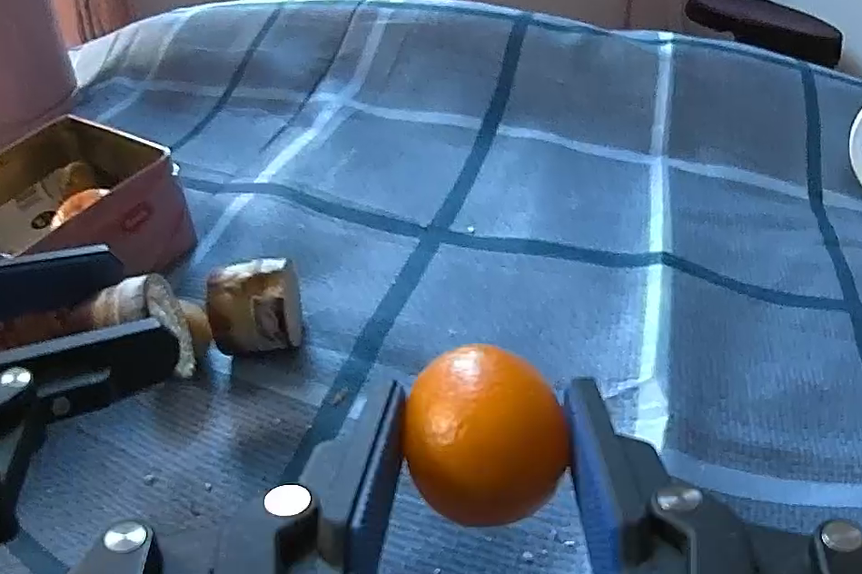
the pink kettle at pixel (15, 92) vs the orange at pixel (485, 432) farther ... pink kettle
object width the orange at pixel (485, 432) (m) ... 0.03
